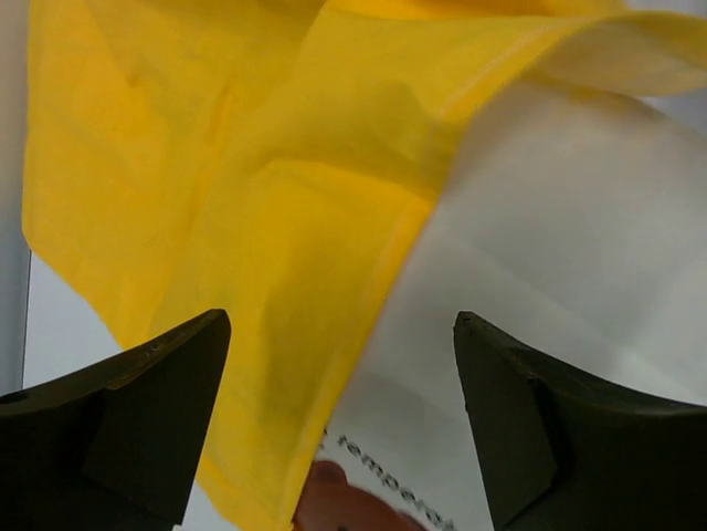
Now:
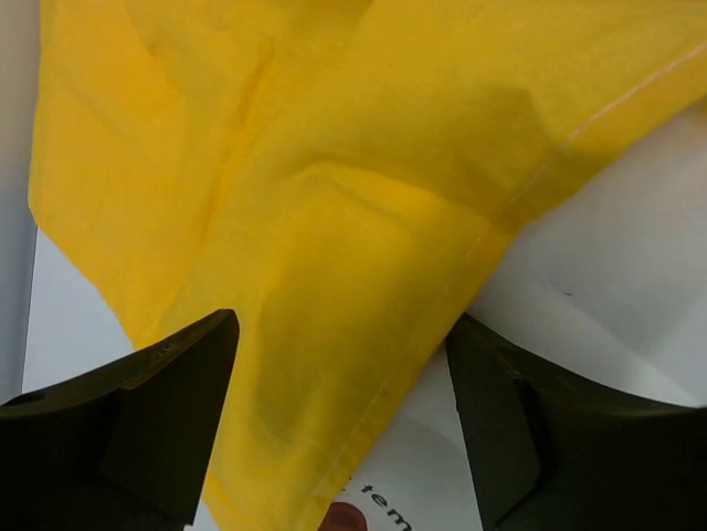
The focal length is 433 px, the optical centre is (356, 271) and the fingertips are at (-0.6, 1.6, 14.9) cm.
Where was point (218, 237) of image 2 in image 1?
[199, 239]
